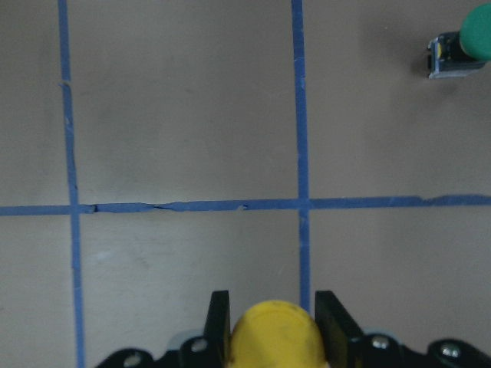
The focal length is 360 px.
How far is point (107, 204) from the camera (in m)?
0.371
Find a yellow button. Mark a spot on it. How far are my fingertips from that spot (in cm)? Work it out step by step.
Where the fingertips would meet: pixel (273, 312), depth ~ 16.0 cm
Yellow button: pixel (275, 335), depth ~ 13.9 cm
Ahead = object depth - fingertip depth = 13.9 - 16.0 = -2.1 cm
Right of the fingertips ~ -0.1 cm
Down from the fingertips ~ 0.1 cm
Distance = sqrt(ahead**2 + right**2 + down**2) = sqrt((-2.1)**2 + (-0.1)**2 + 0.1**2) = 2.1 cm
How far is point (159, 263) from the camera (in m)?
0.367
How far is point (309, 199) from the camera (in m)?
0.342
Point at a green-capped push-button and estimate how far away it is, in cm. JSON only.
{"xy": [476, 26], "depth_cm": 24.2}
